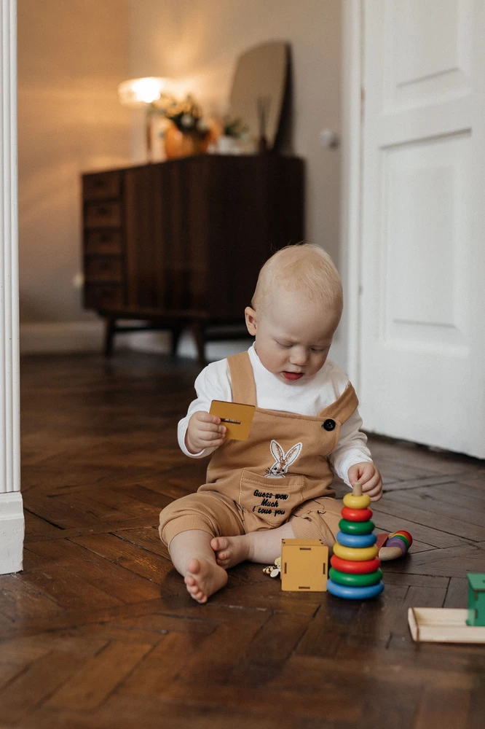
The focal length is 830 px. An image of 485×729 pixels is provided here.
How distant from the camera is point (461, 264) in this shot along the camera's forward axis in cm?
220

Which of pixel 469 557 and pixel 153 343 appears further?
pixel 153 343

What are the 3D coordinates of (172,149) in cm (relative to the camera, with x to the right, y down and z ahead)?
(-38, -116, 445)

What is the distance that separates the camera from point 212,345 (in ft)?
15.5

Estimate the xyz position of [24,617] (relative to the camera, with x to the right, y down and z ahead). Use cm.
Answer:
(-29, 34, 110)

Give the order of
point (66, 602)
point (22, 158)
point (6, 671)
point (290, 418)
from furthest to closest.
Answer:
point (22, 158), point (290, 418), point (66, 602), point (6, 671)

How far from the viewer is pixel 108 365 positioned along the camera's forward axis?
454cm

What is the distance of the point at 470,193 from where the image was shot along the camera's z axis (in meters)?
2.15

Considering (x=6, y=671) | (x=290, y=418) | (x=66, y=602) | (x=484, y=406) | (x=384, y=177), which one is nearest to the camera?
(x=6, y=671)

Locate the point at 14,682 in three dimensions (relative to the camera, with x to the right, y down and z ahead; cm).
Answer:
(-25, 35, 91)

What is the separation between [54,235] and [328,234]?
7.39 feet

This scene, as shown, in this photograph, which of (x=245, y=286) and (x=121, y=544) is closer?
(x=121, y=544)

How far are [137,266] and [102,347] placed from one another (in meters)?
1.17

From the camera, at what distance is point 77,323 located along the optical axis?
18.2ft

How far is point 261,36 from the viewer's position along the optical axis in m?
4.21

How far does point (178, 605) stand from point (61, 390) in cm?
249

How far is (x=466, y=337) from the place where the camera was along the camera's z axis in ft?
7.16

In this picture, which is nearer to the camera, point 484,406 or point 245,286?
point 484,406

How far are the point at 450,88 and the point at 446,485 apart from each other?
1.07 metres

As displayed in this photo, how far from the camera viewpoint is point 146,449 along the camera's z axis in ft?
7.57

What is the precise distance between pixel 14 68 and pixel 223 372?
0.58 m

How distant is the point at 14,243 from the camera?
127 cm

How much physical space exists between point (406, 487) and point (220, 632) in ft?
3.02
